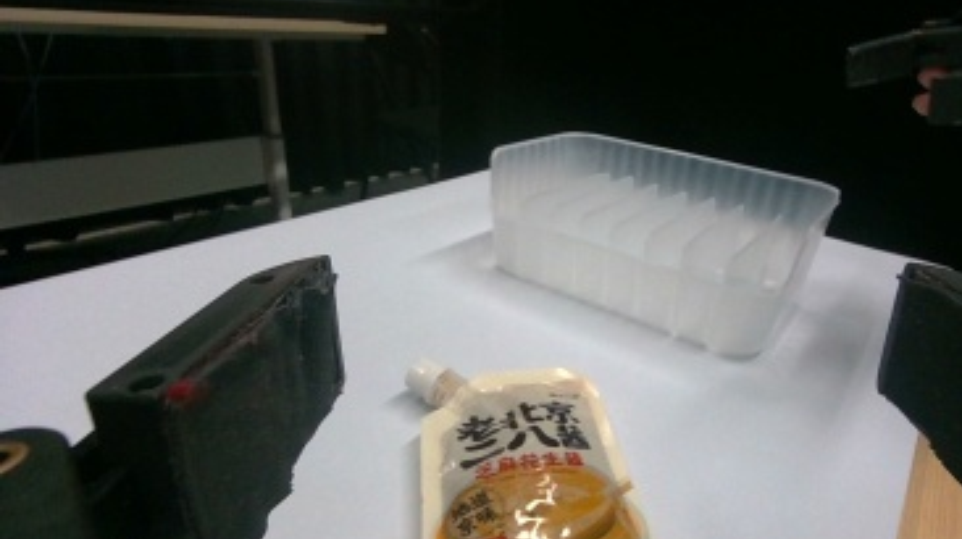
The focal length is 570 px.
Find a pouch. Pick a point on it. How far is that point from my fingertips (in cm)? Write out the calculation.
Where the fingertips would meet: at (606, 301), depth ≈ 11.4 cm
Pouch: at (532, 487), depth ≈ 22.9 cm
Ahead = object depth - fingertip depth = 22.9 - 11.4 = 11.5 cm
Right of the fingertips ≈ -2.0 cm
Down from the fingertips ≈ 8.3 cm
Total distance = √(ahead² + right² + down²) = √(11.5² + (-2.0)² + 8.3²) = 14.3 cm
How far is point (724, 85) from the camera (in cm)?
101.2
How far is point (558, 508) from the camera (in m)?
0.222
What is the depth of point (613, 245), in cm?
37.9
